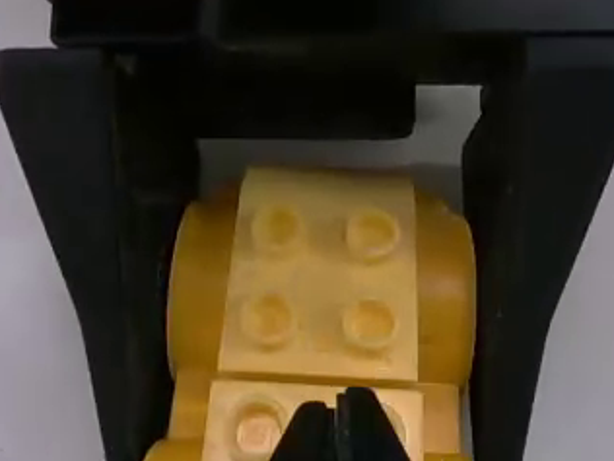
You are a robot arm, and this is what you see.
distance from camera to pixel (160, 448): 5.1 inches
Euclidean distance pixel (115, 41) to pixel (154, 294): 1.8 inches
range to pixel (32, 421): 6.3 inches
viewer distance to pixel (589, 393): 6.4 inches
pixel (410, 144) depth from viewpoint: 7.7 inches
